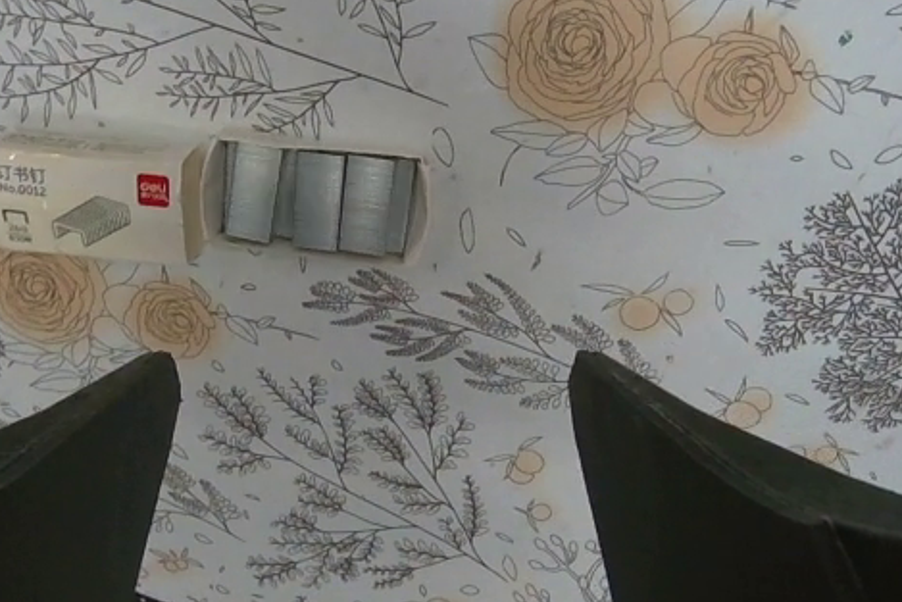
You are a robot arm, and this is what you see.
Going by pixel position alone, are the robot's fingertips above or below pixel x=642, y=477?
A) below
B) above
B)
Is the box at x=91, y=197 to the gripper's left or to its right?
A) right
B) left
B)
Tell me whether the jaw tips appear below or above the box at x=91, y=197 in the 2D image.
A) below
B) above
A)
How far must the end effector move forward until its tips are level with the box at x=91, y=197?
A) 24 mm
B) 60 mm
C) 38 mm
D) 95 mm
B)
